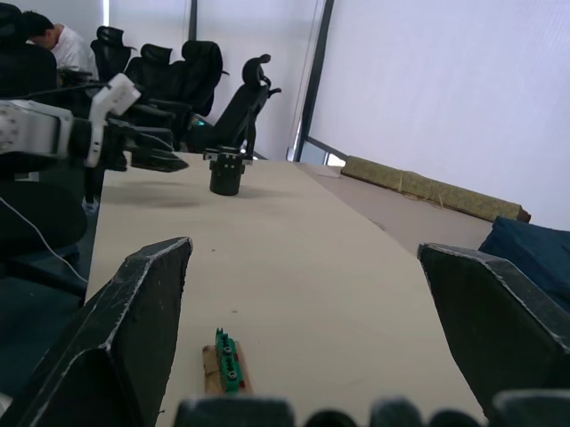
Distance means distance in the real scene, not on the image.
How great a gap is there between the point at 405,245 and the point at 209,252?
0.282m

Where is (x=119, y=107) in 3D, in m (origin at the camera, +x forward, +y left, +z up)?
(0.456, 0.217, 0.140)

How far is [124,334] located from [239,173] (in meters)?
0.499

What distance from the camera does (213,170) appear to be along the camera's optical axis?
0.543 meters

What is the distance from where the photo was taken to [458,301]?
0.084m

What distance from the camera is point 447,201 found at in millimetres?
739

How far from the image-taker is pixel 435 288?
3.74 inches

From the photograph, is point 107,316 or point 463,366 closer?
point 107,316

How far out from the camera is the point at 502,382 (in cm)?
6.9

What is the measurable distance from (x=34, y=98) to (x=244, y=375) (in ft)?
1.450

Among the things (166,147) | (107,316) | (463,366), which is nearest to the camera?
(107,316)

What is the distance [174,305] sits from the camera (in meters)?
0.088

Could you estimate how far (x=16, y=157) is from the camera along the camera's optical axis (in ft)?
1.299

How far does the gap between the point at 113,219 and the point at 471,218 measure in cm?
64.2

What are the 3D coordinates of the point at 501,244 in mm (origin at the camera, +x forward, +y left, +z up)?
(497, -302, -41)

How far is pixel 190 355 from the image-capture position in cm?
24.6

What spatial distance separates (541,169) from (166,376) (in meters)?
0.982

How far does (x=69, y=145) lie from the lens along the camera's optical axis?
42.3cm

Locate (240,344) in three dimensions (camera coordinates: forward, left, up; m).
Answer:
(0.264, 0.035, -0.097)

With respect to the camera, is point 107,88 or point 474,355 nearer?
point 474,355

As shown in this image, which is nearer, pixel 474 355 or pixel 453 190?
pixel 474 355

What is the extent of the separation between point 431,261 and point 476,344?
0.025 m

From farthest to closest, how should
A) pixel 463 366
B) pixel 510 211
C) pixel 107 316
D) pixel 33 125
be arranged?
1. pixel 510 211
2. pixel 33 125
3. pixel 463 366
4. pixel 107 316
